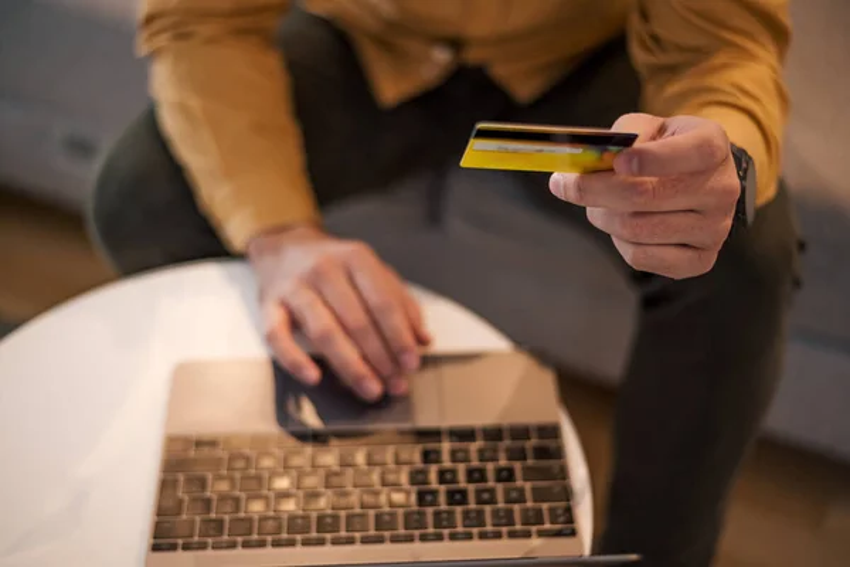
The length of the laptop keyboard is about 25cm.
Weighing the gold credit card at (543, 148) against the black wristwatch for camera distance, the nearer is the gold credit card.
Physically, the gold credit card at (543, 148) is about 8cm in length.
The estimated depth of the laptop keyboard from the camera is 83cm.
